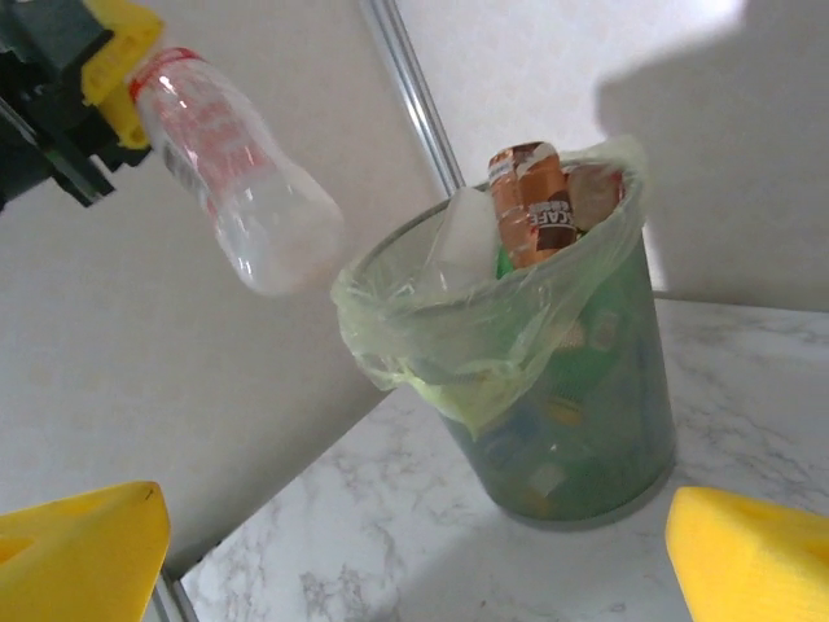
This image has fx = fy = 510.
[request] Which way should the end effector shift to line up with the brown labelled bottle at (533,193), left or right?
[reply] For the brown labelled bottle at (533,193), it's right.
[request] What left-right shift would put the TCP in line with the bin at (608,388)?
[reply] Probably 5.9 inches to the right.
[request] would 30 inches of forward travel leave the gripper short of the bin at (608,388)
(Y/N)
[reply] N
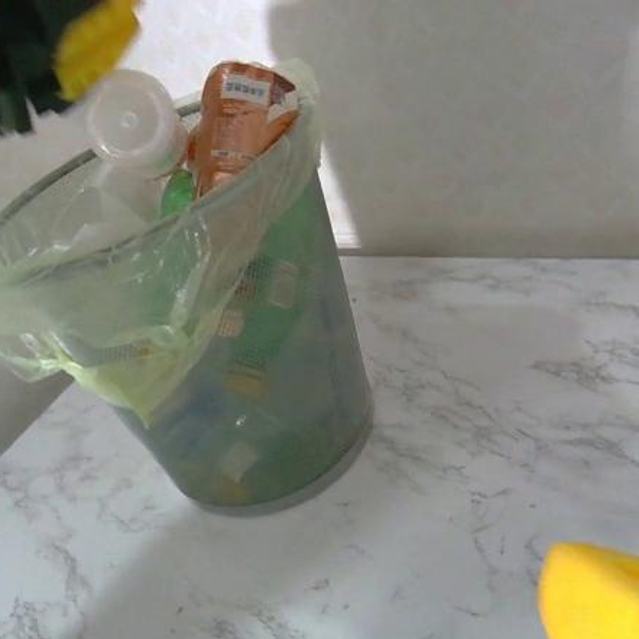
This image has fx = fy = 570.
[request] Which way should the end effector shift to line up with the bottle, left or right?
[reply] For the bottle, it's left.
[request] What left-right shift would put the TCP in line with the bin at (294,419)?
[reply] Probably 1.0 inches to the right.
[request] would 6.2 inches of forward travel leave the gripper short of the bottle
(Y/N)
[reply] Y
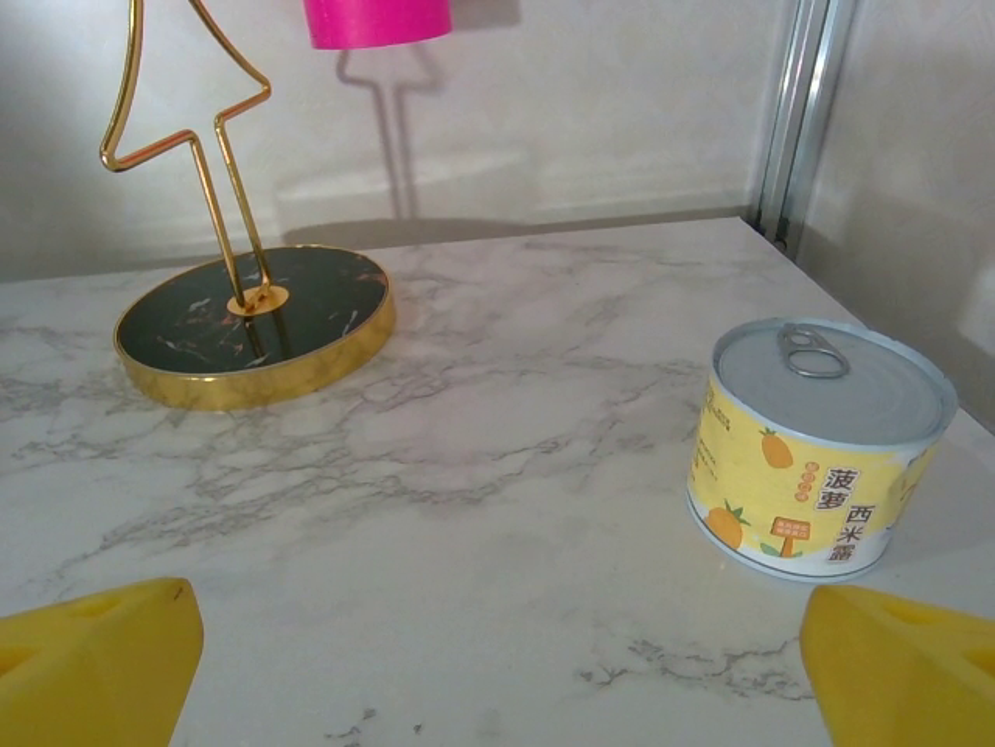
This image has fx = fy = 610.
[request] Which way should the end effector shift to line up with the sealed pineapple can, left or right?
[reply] For the sealed pineapple can, it's right.
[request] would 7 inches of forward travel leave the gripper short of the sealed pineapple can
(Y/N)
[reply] N
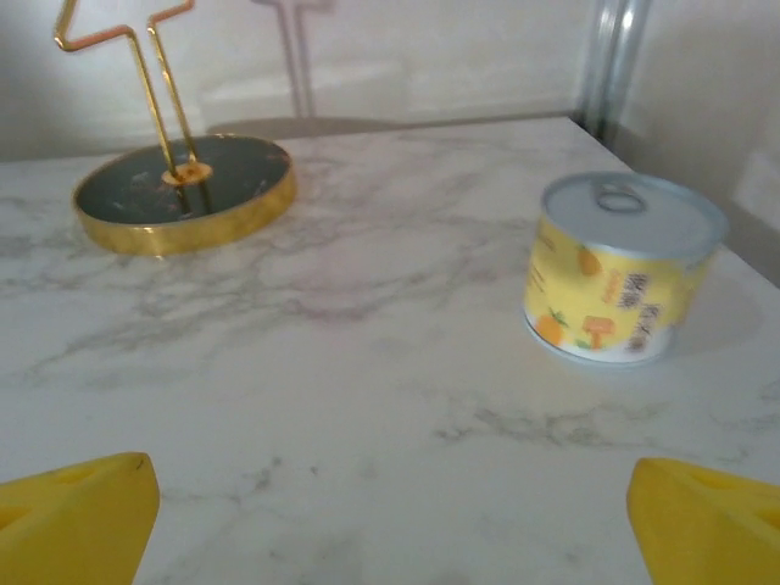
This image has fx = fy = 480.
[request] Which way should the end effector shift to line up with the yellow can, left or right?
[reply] For the yellow can, it's right.
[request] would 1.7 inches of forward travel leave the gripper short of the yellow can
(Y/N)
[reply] Y
